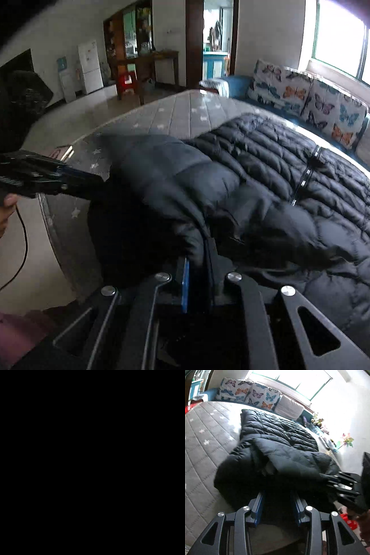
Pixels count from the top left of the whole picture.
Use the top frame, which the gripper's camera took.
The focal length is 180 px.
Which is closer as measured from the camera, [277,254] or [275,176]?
[277,254]

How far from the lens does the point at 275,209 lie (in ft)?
0.618

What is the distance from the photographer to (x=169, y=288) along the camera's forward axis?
7.0cm

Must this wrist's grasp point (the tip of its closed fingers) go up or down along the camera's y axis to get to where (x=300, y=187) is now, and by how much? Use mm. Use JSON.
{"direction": "up", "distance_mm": 43}

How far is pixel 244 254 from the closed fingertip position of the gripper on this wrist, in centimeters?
6.6

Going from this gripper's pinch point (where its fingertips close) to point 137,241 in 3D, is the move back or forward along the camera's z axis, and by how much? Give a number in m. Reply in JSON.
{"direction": "forward", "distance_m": 0.037}

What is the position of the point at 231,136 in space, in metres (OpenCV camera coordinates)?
(0.088, -0.094, 0.312)

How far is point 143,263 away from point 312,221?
0.205 metres

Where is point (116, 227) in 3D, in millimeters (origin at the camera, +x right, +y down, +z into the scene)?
(-78, 47, 180)

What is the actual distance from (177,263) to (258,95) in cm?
203.2

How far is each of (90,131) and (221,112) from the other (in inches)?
17.15

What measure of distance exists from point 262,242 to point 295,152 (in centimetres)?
23.0

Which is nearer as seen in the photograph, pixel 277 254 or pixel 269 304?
pixel 269 304

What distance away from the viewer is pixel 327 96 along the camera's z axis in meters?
1.099

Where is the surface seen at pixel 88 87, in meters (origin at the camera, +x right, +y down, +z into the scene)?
(-2.132, -2.156, 2.953)

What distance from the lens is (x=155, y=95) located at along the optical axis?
2855 mm

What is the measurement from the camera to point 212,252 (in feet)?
0.316

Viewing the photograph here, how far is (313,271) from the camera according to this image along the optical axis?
0.137m

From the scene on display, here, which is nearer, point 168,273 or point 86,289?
point 168,273

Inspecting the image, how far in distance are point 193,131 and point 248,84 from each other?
181.0 cm

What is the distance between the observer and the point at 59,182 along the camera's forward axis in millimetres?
172

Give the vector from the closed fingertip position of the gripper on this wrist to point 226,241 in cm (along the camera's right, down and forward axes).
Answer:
(3.3, 1.0, 3.5)

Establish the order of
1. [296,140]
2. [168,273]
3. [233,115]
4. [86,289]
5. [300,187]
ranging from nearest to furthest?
[168,273] < [86,289] < [300,187] < [296,140] < [233,115]

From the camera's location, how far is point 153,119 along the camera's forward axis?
1.673 ft

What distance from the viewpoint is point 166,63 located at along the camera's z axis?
102.09 inches

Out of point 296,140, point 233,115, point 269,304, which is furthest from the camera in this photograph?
point 233,115

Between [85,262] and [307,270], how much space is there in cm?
28.9
